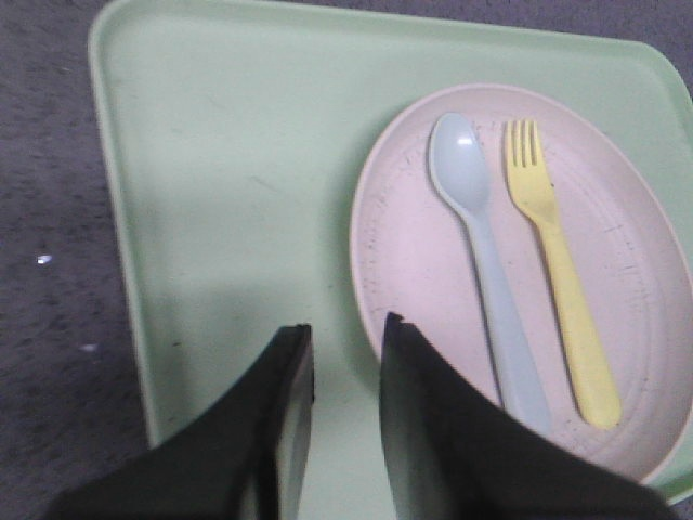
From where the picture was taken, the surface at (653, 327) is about twenty-nine centimetres away.
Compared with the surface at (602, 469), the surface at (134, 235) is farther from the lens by fourteen centimetres.
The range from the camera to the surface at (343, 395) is twenty-two centimetres.
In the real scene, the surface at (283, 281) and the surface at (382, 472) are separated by nine centimetres, point to point.
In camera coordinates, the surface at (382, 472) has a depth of twenty-two centimetres.
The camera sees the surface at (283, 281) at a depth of twenty-three centimetres.
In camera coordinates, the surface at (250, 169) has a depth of twenty-four centimetres.
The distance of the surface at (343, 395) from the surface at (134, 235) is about ten centimetres.
